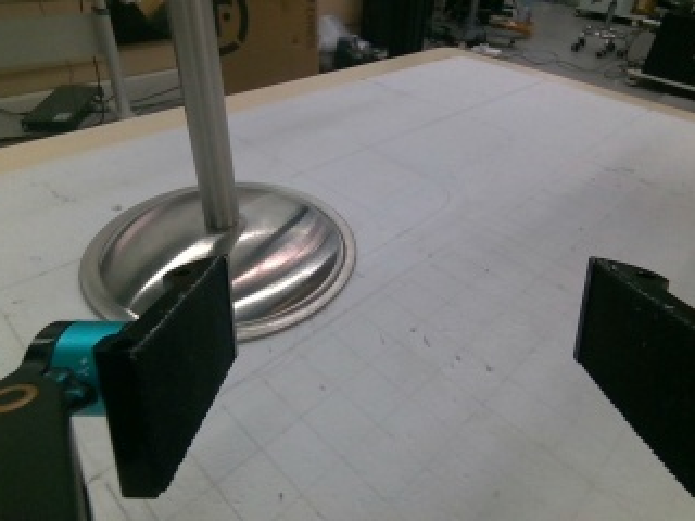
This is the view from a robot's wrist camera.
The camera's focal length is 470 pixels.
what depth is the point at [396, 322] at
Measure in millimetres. 239 mm
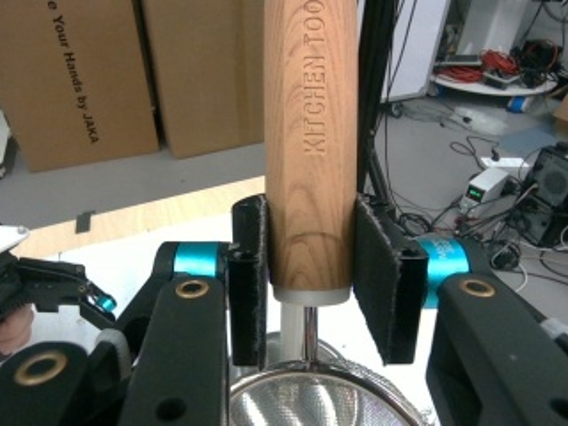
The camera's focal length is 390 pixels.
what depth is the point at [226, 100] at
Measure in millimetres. 1899 mm
